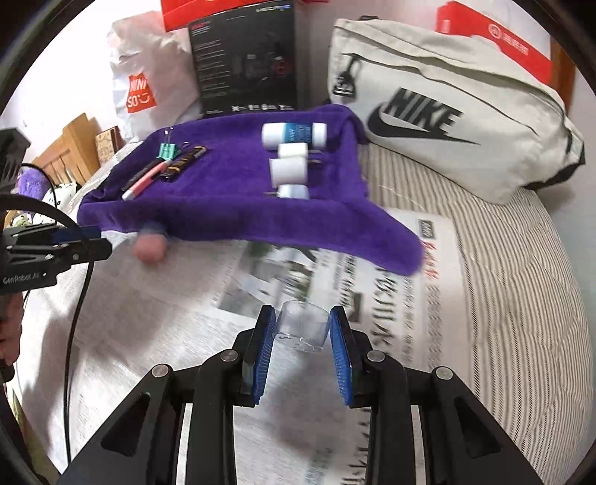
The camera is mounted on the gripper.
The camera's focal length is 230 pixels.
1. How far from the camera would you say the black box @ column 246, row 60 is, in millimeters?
290
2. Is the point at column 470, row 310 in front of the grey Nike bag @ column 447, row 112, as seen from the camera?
Yep
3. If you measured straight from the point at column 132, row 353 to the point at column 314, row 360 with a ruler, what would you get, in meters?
0.132
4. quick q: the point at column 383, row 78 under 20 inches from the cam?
Yep
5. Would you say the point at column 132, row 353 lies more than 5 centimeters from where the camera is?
Yep
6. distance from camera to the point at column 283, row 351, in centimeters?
12.9
